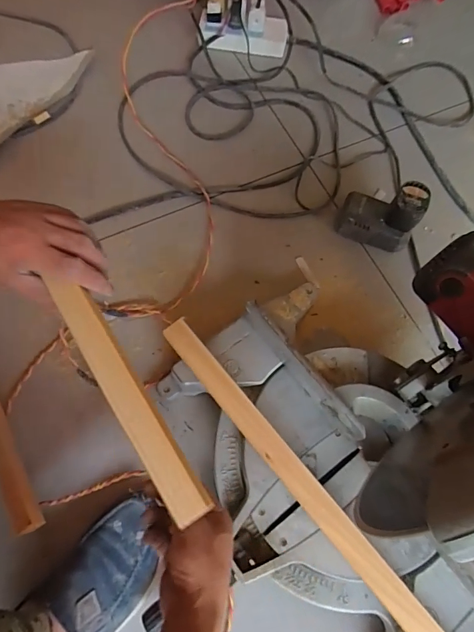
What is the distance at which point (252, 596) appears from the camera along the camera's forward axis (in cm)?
52.6

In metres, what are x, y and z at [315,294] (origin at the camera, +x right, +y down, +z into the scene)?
(0.121, -0.034, 0.631)

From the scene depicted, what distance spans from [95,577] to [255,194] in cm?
60.1

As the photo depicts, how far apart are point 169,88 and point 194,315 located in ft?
1.53

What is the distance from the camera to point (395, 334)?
24.62 inches

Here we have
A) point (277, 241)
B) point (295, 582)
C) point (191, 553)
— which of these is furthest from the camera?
point (277, 241)

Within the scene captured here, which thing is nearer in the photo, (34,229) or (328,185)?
(34,229)

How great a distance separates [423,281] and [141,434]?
327 millimetres

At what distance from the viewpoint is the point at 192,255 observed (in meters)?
0.67

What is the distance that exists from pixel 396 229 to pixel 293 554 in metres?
0.48

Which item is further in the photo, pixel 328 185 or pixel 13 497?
pixel 328 185

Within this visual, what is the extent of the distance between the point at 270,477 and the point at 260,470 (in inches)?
0.56

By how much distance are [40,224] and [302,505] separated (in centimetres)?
40.6

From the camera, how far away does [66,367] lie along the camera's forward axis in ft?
1.97

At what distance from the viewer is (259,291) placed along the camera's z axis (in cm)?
65.2

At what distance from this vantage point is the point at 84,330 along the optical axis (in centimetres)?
38.1

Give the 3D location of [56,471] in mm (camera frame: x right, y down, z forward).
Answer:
(-239, 206, 539)

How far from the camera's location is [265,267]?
665mm

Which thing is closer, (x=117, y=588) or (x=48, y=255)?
(x=48, y=255)

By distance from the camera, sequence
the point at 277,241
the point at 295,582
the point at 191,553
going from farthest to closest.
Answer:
the point at 277,241
the point at 295,582
the point at 191,553

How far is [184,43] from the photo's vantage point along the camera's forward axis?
0.81 meters

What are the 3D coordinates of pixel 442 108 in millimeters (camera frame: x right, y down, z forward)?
(392, -397, 775)

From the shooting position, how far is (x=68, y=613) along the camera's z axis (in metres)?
0.43
